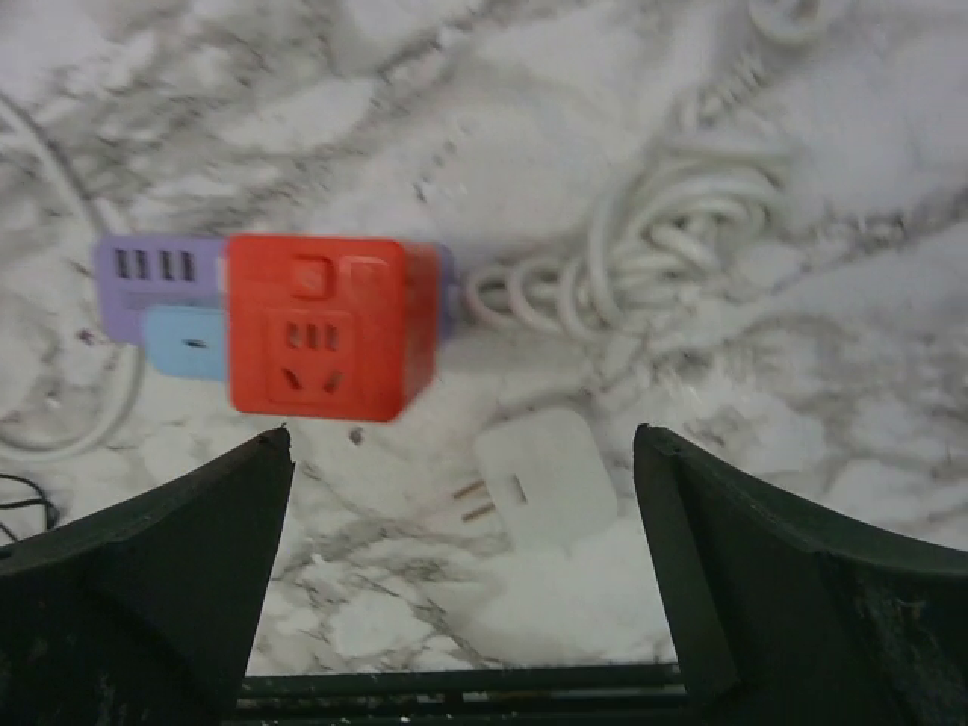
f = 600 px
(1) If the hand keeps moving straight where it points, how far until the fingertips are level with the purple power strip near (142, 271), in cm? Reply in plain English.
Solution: The remaining forward travel before the fingers are even with the purple power strip near (142, 271) is 12.1 cm.
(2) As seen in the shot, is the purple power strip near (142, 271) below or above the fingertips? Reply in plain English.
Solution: The purple power strip near (142, 271) appears above the fingertips in the shot.
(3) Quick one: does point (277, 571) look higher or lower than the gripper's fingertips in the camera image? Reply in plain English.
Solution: Point (277, 571) is lower in the camera image.
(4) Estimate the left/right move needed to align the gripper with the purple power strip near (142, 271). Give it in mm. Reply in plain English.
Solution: Seen from the wrist camera, the purple power strip near (142, 271) is offset from the fingertips by 148 mm left.
